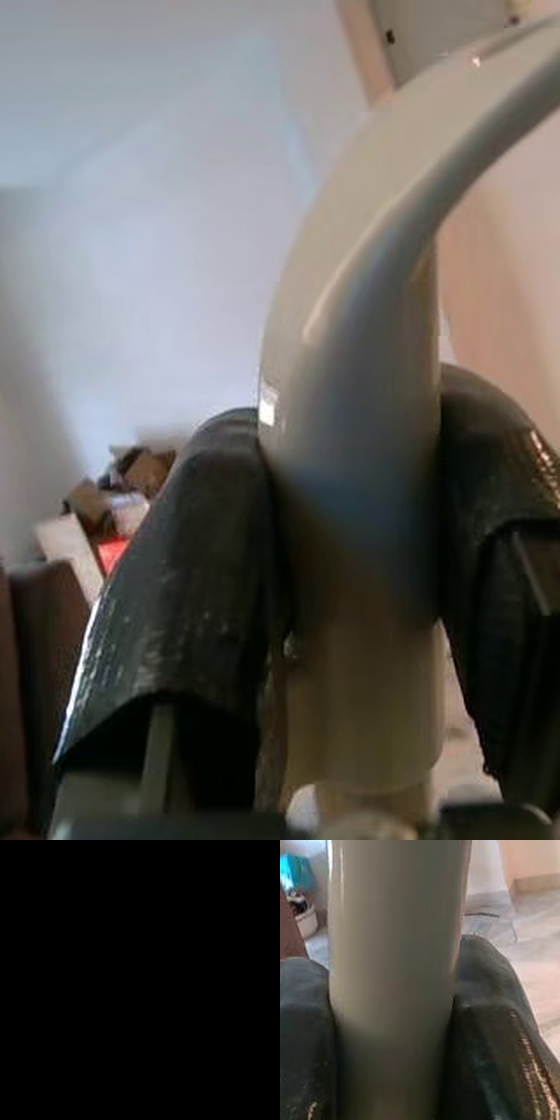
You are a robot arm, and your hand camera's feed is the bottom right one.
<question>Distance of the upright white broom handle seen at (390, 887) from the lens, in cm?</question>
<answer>6.5 cm</answer>
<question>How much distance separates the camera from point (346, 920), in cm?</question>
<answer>7.0 cm</answer>
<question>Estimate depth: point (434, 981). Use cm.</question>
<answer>7.3 cm</answer>
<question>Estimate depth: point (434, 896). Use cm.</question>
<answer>6.8 cm</answer>
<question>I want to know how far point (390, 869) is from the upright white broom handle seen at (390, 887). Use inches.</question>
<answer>0.1 in</answer>
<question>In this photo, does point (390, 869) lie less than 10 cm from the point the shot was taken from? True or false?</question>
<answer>True</answer>
